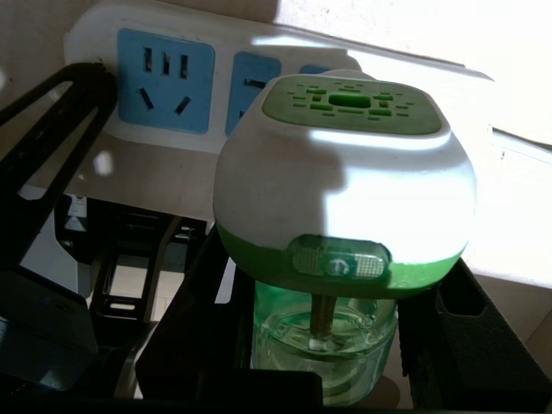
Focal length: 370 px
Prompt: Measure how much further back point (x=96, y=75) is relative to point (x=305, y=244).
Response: 0.078 metres

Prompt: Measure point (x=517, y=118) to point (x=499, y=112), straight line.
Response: 0.011 metres

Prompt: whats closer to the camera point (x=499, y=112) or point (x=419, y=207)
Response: Point (x=419, y=207)

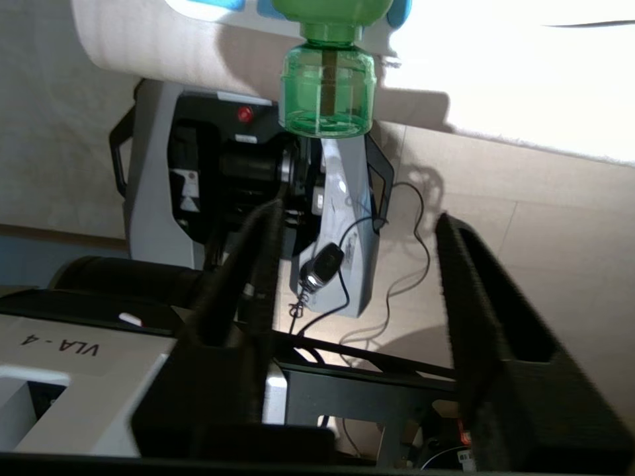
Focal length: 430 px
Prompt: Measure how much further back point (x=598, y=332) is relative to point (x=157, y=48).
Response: 0.958 metres

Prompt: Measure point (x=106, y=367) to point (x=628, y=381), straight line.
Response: 1.573 metres

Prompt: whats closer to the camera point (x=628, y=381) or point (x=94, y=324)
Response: Point (x=94, y=324)

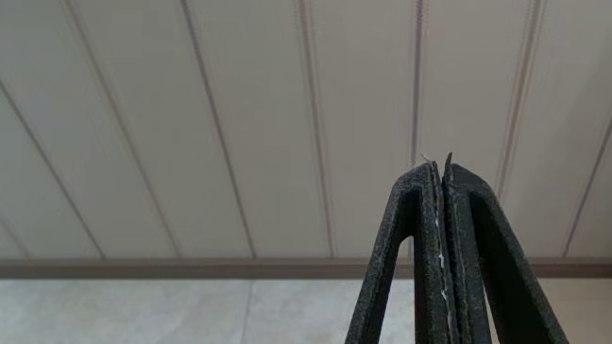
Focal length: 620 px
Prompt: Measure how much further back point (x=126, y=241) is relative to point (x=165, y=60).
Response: 0.256 metres

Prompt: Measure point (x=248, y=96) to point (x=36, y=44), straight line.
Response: 0.231 metres

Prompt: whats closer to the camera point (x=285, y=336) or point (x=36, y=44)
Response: Point (x=36, y=44)

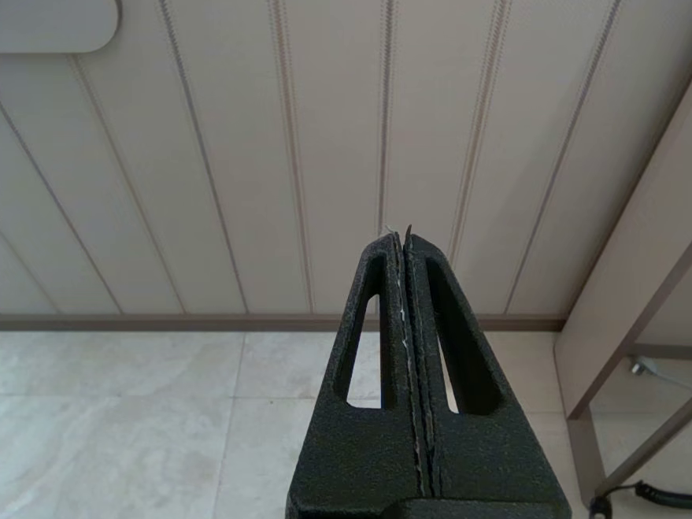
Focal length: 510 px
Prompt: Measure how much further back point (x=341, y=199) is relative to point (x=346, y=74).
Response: 0.149 metres

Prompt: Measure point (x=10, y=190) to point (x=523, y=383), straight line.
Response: 0.887 metres

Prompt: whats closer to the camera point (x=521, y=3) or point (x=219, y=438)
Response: Point (x=521, y=3)

